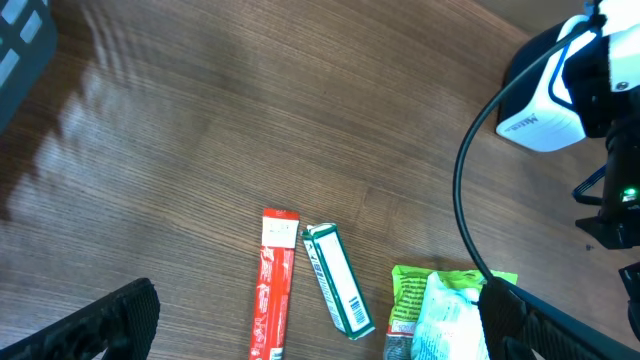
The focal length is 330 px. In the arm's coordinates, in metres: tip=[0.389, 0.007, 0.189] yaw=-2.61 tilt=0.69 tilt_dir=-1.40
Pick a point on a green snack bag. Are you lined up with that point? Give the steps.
Green snack bag: pixel (410, 276)
Spot straight below the gripper: (253, 258)
Error right in the picture ~ 0.146 m
Error up in the picture ~ -0.016 m
Picture right, in the arm's axes = (cos(yaw), sin(yaw)) = (cos(-2.61), sin(-2.61)) = (-0.862, -0.507)
Picture up, in the arm's axes = (-sin(yaw), cos(yaw)) = (0.507, -0.862)
Move = error right * picture right + error up * picture up = 0.146 * (-0.862, -0.507) + (-0.016) * (0.507, -0.862) = (-0.134, -0.060) m
Target = tip + move = (0.389, 0.007) + (-0.134, -0.060) = (0.255, -0.053) m
Length of the move = sqrt((-0.134)**2 + (-0.060)**2) = 0.147 m
Lined up (within 0.02 m)? 0.147 >= 0.02, so no
